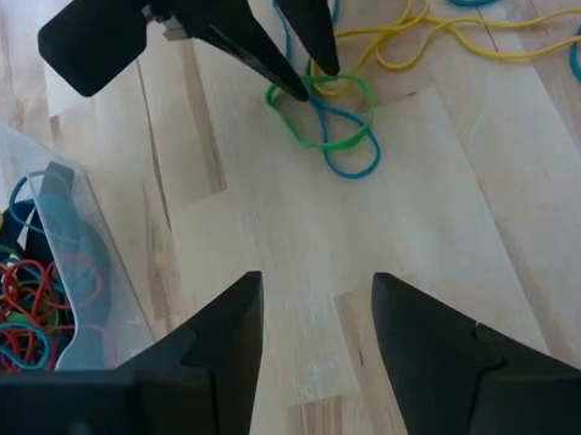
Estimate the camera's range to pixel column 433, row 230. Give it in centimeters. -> 20.0 cm
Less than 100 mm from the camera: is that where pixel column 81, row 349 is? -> no
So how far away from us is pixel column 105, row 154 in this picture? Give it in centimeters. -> 27.8 cm
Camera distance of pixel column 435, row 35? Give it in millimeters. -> 220 mm
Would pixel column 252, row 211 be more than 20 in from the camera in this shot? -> no
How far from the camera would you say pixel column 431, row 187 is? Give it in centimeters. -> 20.5 cm
